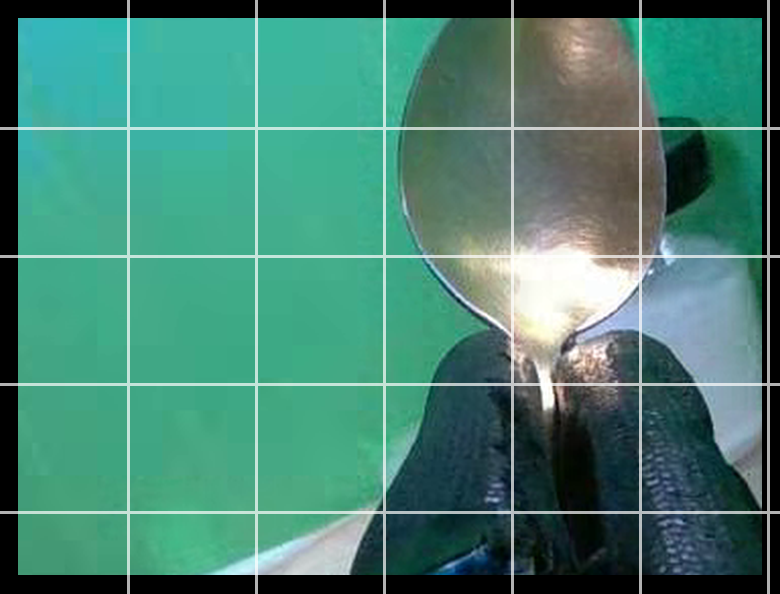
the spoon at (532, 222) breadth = 4.2 cm
